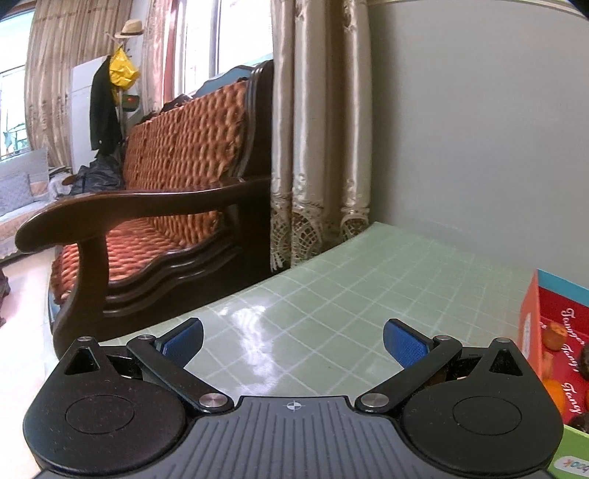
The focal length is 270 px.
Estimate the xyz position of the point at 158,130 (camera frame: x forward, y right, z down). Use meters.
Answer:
(1.065, -0.628, -0.570)

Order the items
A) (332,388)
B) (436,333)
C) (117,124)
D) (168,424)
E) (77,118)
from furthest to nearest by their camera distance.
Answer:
(77,118), (117,124), (436,333), (332,388), (168,424)

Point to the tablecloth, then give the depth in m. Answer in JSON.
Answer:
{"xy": [368, 287], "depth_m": 0.311}

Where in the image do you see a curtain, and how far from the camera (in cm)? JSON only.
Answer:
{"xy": [317, 147], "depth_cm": 49.9}

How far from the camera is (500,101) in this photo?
1.078 feet

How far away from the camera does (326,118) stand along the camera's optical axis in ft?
1.617

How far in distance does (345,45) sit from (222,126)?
1.245 ft

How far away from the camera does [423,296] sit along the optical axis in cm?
29.4

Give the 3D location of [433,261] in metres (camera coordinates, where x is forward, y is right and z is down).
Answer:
(0.376, 0.207, 0.011)

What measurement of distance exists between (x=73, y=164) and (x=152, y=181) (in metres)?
1.681

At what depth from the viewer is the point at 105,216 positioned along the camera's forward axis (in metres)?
0.393

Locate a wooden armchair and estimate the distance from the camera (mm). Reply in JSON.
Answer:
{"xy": [166, 206], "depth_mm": 466}

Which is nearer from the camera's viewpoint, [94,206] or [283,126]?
[94,206]

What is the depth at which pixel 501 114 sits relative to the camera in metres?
0.338

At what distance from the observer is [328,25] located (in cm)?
41.2

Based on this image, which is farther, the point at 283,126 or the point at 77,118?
the point at 77,118

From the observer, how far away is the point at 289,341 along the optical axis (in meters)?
0.231

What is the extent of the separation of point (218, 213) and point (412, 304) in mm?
518

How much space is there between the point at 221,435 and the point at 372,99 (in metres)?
0.626

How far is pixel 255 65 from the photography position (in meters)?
0.630
